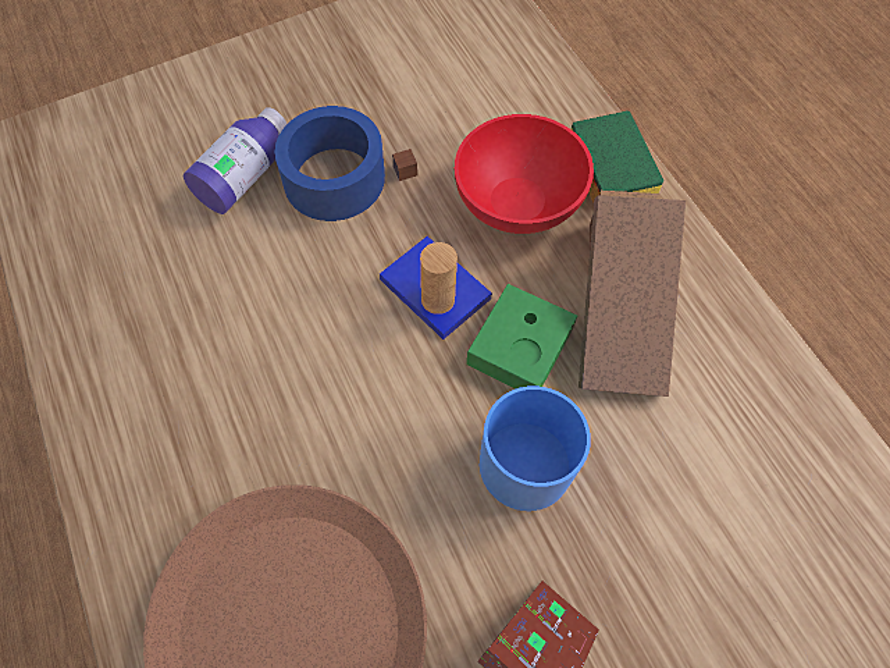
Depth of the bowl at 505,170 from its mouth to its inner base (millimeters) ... 49 millimeters
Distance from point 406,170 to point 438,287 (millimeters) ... 166 millimeters
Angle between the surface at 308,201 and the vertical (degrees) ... 0 degrees
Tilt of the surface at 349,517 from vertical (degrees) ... 49 degrees
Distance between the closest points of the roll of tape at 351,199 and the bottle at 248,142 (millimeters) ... 6 millimeters
